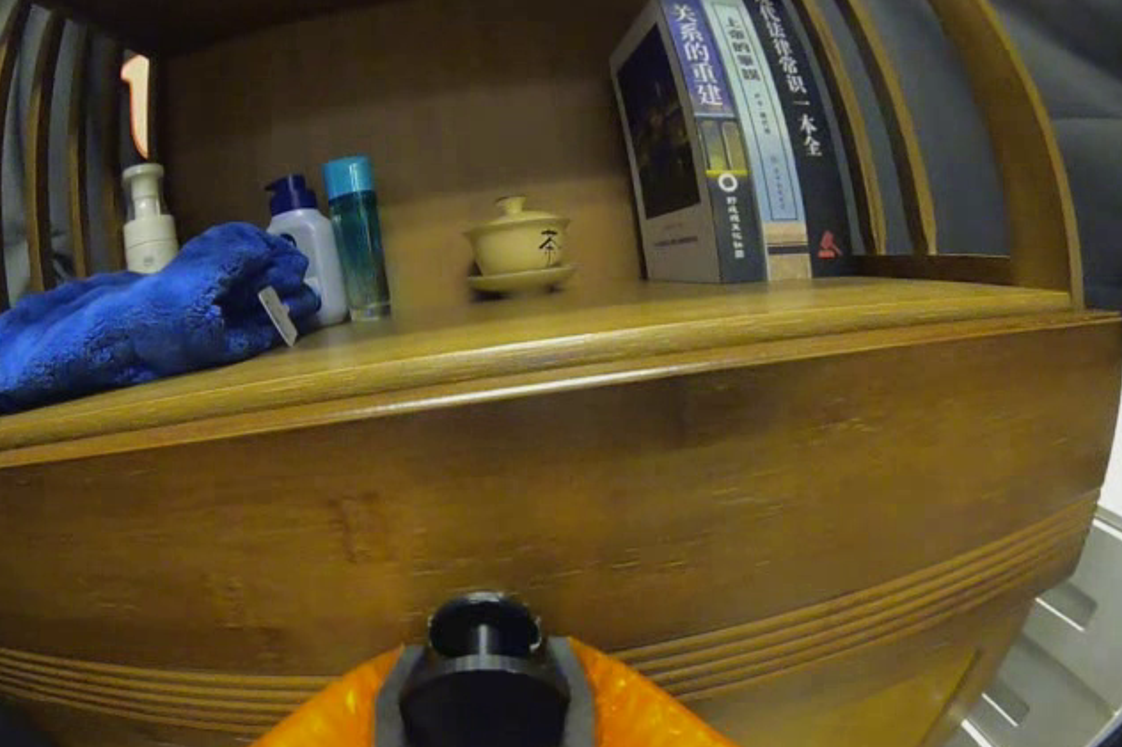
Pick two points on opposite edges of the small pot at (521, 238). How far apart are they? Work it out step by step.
True size ≈ 7.3 cm
Edges: (471, 239), (565, 228)
Size in pixels = √((565 − 471)² + (239 − 228)²) = 95 px
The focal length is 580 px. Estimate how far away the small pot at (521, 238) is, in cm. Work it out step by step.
Distance = focal length × true size / size in pixels = 580 × 7.3 / 95 = 44.6 cm
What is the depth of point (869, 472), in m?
0.151
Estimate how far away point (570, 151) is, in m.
0.481
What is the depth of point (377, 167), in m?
0.485
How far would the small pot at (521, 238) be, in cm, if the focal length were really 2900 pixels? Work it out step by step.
Distance = focal length × true size / size in pixels = 2900 × 7.3 / 95 = 222.8 cm
